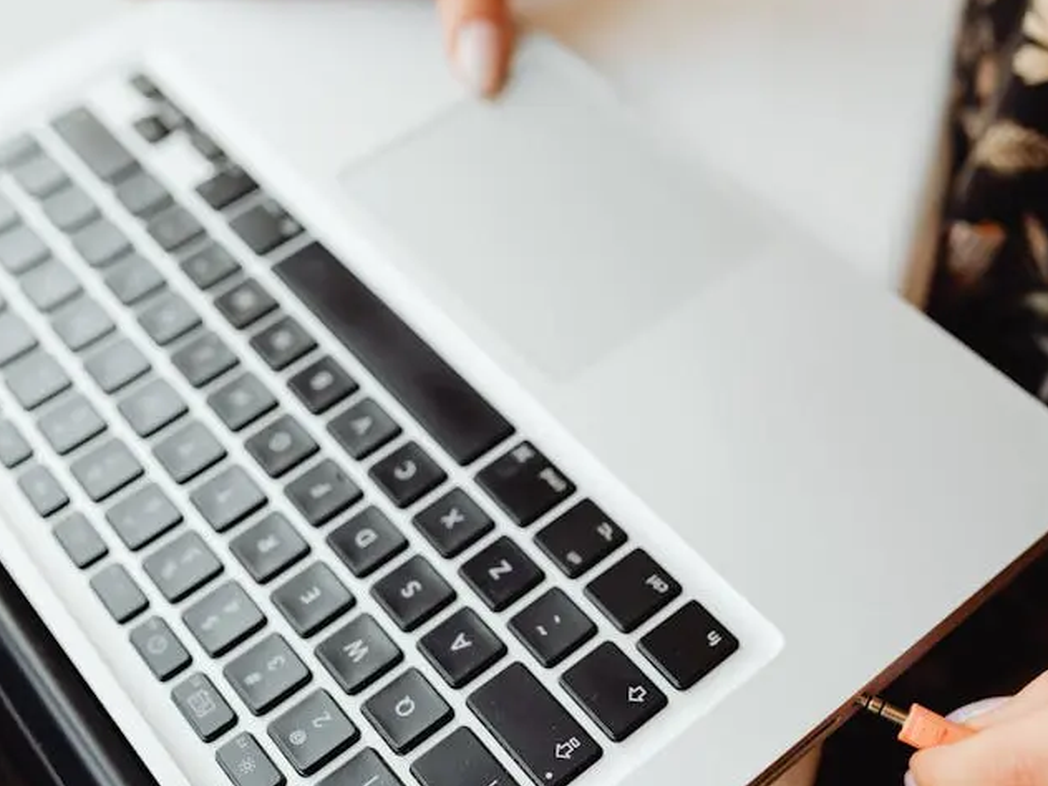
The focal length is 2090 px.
**What is the distance between the camera and the trackpad at 551,218, in cm? Number only.**
65

**the camera and the spacebar key at 395,354 less than 25 cm apart? Answer yes or no.**
no

**How far apart, point to point, are the trackpad at 551,218 and the spacebar key at 395,354, in cm? Number only.**
7

**Checking: how far is pixel 589,164 from my camera right now, in cm? Number only.**
67

**Give the depth of pixel 451,310 relative to the camera. [cm] Number only.**
63

